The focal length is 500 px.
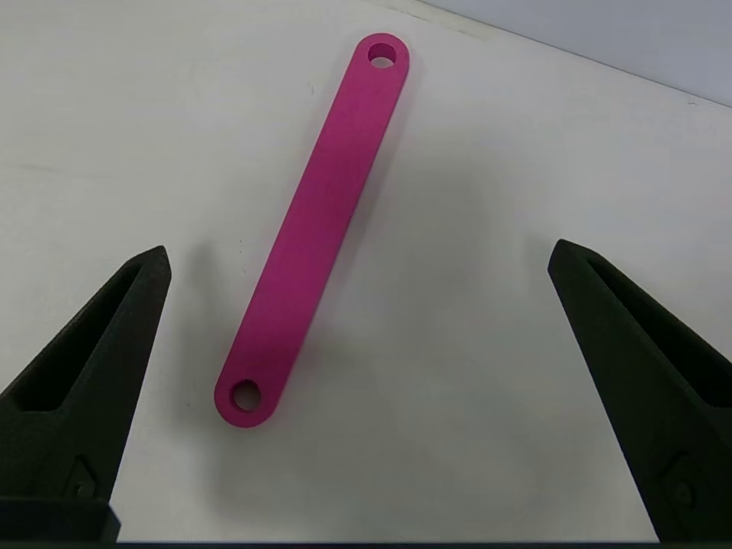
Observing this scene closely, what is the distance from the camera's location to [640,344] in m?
0.093

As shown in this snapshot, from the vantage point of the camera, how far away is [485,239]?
0.158 meters

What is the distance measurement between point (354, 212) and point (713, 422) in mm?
105

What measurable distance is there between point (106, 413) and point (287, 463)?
0.217 feet

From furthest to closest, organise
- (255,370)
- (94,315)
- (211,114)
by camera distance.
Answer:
(211,114)
(255,370)
(94,315)

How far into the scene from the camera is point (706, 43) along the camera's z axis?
0.163m

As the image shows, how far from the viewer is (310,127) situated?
162mm

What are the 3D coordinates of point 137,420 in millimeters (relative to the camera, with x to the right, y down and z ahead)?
(-67, 43, 138)

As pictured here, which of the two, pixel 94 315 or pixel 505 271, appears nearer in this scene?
pixel 94 315

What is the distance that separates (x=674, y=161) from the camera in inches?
6.61

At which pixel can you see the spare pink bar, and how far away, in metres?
(312, 229), 0.147 metres

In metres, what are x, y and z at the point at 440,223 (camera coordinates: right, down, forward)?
(0.023, -0.016, 0.158)

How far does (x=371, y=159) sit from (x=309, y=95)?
33 millimetres

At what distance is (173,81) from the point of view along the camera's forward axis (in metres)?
0.162

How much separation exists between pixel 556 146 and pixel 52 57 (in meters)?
0.172

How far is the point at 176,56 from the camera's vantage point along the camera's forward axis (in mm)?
164

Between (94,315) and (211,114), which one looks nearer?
(94,315)

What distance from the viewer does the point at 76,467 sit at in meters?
0.074
